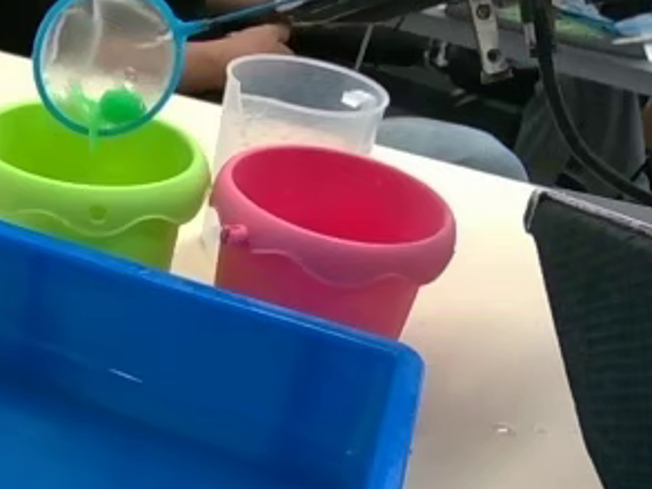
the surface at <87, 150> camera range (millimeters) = 418
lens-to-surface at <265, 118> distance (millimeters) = 431
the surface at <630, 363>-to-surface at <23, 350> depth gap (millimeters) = 265
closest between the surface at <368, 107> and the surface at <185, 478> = surface at <185, 478>
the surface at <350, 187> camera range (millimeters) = 421
